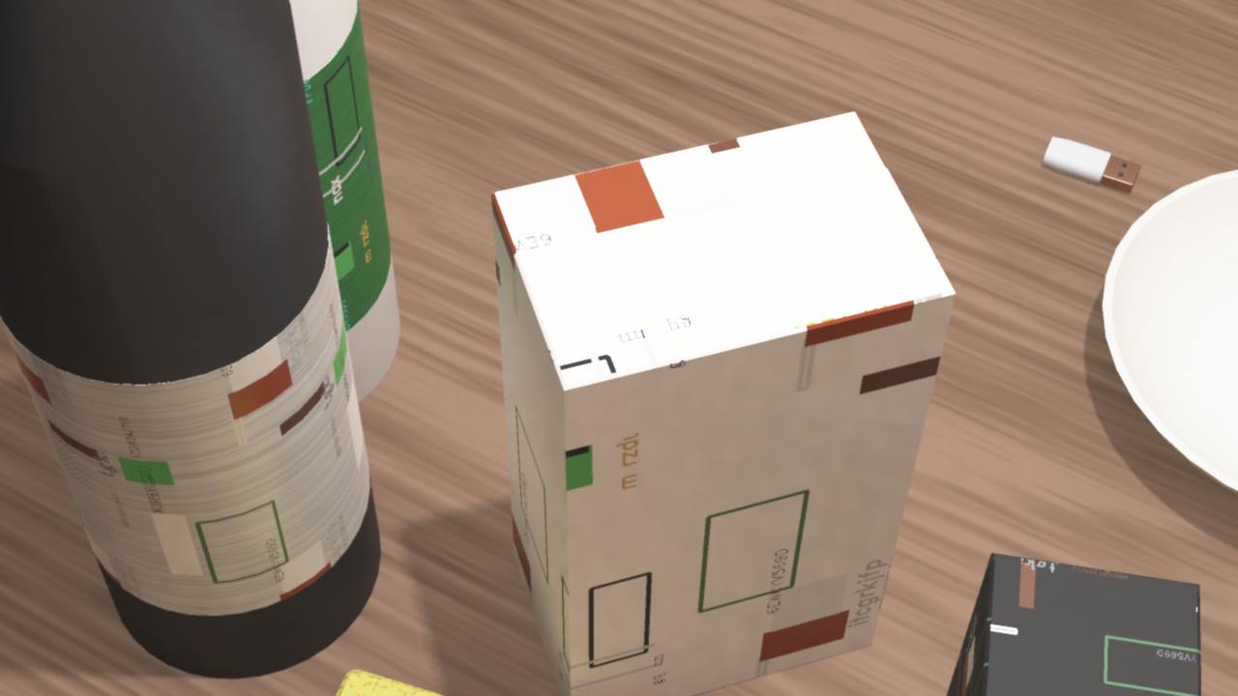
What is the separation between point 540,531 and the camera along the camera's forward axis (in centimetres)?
54.6

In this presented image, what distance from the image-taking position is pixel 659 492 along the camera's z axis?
493 millimetres

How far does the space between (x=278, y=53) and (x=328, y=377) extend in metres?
0.115

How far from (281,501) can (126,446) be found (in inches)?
2.08

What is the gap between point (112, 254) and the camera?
433 mm

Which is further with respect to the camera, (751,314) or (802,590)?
(802,590)

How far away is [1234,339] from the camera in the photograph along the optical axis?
2.220 ft

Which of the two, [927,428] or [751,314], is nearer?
[751,314]

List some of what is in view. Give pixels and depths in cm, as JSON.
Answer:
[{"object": "plug", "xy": [1091, 164], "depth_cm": 72.3}]

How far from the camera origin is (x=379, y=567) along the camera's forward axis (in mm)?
620

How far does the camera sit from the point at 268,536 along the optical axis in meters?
0.539

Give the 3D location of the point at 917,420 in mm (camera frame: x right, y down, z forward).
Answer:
(80, 19, 505)

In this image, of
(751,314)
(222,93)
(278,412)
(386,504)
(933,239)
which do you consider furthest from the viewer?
(933,239)

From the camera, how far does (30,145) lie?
0.409 m

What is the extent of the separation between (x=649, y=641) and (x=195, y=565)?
0.133 m

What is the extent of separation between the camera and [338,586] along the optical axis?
0.584 meters

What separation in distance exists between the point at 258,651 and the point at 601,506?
0.151 metres

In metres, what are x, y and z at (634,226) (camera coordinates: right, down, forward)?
(0.004, -0.030, 0.476)
